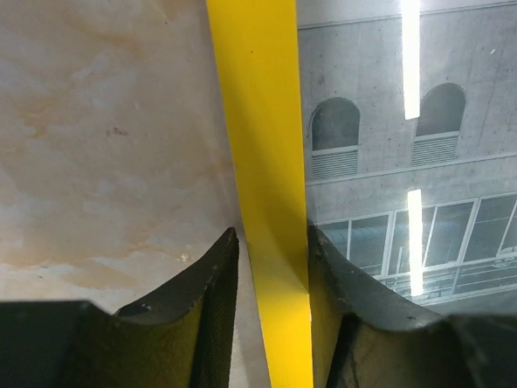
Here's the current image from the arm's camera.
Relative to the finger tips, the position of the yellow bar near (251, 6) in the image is higher.
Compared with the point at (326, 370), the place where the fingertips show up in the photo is higher.
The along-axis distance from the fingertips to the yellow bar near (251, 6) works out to 1.6 cm.
